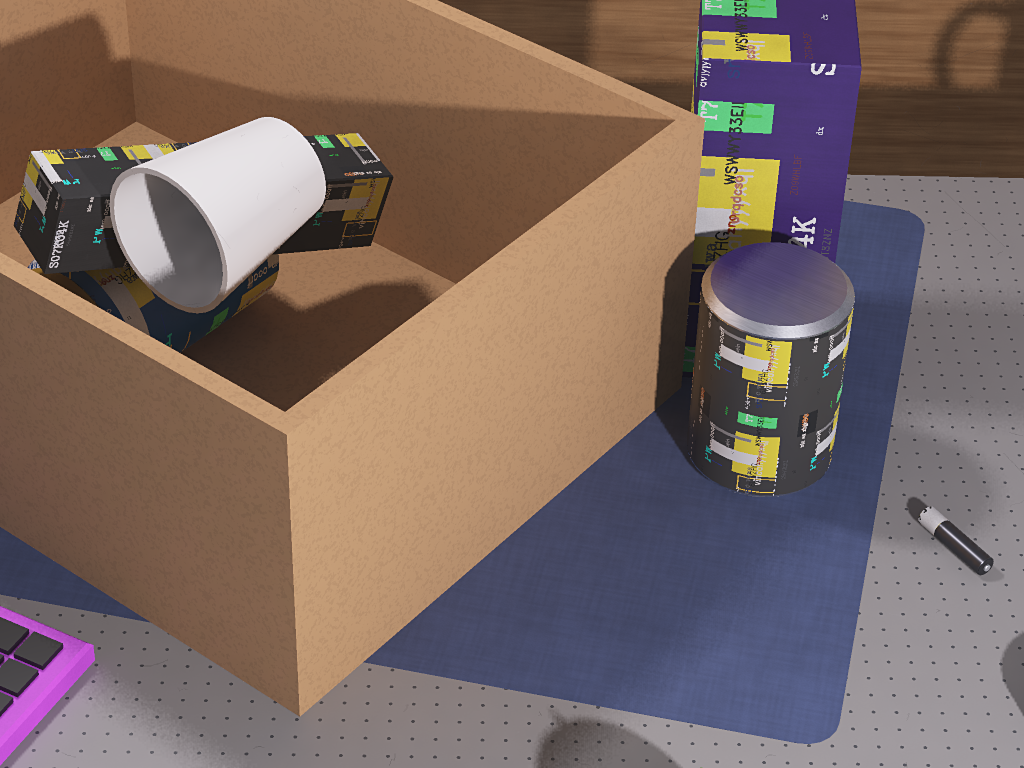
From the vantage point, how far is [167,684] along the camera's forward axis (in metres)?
1.138

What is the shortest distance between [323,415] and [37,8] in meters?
0.442

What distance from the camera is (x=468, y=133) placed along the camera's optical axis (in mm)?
1296

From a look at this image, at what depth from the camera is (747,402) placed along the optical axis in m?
1.201

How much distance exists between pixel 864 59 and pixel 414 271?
0.507 metres

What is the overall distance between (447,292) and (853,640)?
261mm

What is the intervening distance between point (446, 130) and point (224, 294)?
0.203 meters

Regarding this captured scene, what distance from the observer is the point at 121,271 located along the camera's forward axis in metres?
1.243

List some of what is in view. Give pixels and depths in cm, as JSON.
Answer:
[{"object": "battery", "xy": [956, 540], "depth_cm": 121.0}, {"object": "cup", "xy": [235, 198], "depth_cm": 114.8}]

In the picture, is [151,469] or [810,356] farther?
[810,356]

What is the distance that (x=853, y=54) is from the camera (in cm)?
119.1

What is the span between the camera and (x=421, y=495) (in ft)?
3.702

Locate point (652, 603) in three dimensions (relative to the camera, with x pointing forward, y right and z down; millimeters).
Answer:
(1185, 67, 105)

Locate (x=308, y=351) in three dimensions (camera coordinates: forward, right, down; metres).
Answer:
(1.318, -0.108, -0.017)

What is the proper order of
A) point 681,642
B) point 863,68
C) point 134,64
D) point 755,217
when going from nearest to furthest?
point 681,642 → point 755,217 → point 134,64 → point 863,68

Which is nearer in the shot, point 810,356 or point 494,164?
point 810,356

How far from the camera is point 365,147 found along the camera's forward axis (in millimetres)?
1293

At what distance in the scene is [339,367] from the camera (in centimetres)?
130.9
